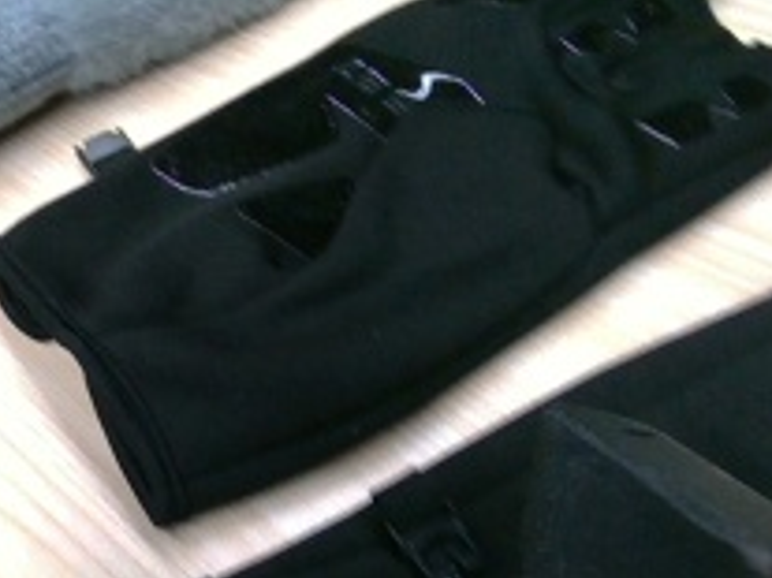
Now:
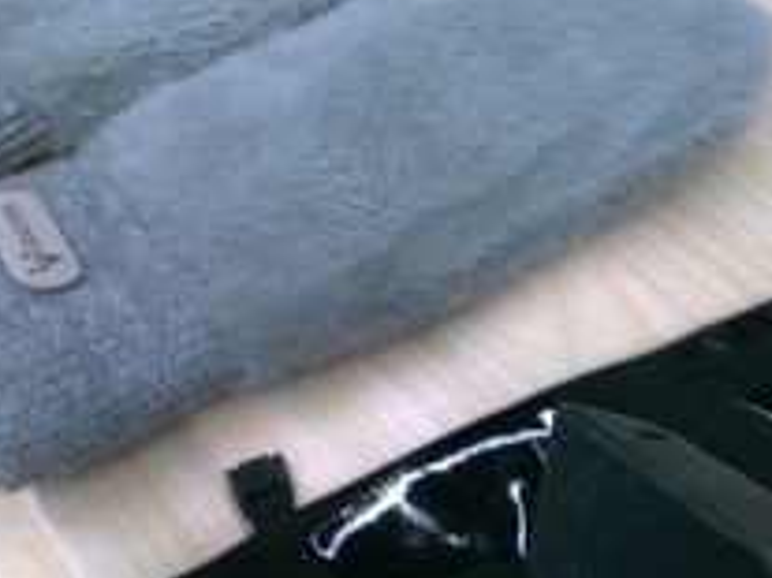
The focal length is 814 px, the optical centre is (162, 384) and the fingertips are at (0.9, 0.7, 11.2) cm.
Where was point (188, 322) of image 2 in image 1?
[17, 13]
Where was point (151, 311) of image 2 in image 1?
out of view
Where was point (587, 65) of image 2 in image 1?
out of view
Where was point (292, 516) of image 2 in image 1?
[131, 154]
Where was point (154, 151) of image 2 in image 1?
out of view
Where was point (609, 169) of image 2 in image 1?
out of view
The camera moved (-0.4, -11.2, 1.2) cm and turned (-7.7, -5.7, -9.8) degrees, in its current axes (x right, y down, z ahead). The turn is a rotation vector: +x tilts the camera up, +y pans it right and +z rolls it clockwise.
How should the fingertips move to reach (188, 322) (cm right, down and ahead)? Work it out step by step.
In image 1: (17, 13)
Lens distortion: small
With the camera's turn undone = (17, 13) rotated by (7.7, 5.7, 9.8) degrees = (170, -138)
Shift in y = -138 - 322 = -460 px
Pixels from centre = -138 - 384 = -522 px
Depth = (focal length * move down - pixels from centre * move ahead) / shift = (814 * (-11.2) - (-522) * 1.2) / (-460) = (-9116.8 - (-626.4)) / (-460) = -8490.4 / (-460) = 18.5 cm
Right of the camera = (x - centre x) * depth / focal length = (188 - 162) * 18.5 / 814 = 0.6 cm
Down from the camera = (y - centre y) * depth / focal length = (322 - 384) * 18.5 / 814 = -1.4 cm
From the fingertips = (right, down, depth) - fingertips = (0.6, -1.4, 18.5) - (0.9, 0.7, 11.2) = (-0.3, -2.1, 7.3) cm
Between the fingers? no
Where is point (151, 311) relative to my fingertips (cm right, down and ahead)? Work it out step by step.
In image 1: out of view, so can't triangulate
Estimated depth: about 18.2 cm
Right of the camera = (x - centre x) * depth / focal length = (151 - 162) * 18.2 / 814 = -0.2 cm
Down from the camera = (y - centre y) * depth / focal length = (311 - 384) * 18.2 / 814 = -1.6 cm
From the fingertips = (right, down, depth) - fingertips = (-0.2, -1.6, 18.2) - (0.9, 0.7, 11.2) = (-1.1, -2.3, 7.0) cm
Between the fingers? no
